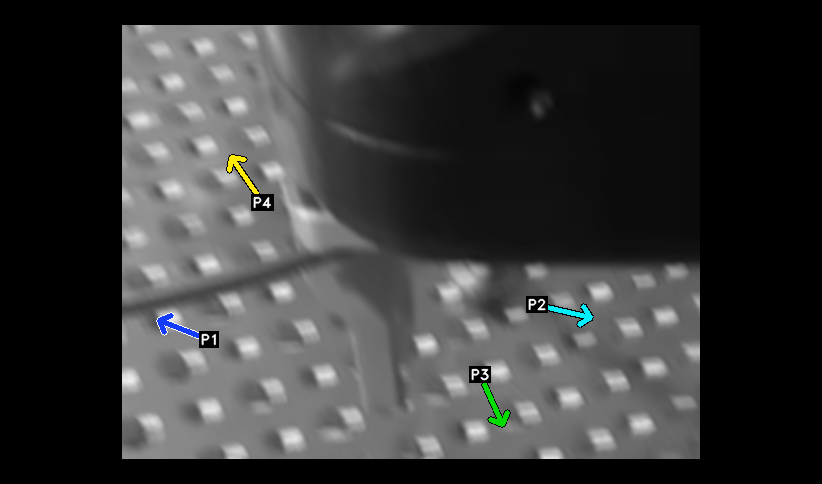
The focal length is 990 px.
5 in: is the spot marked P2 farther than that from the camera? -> Yes.
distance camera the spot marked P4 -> 11.5 in.
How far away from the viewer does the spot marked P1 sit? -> 9.8 in.
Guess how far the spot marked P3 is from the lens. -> 9.6 in.
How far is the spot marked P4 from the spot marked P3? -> 4.4 in.
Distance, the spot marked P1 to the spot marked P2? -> 4.5 in.
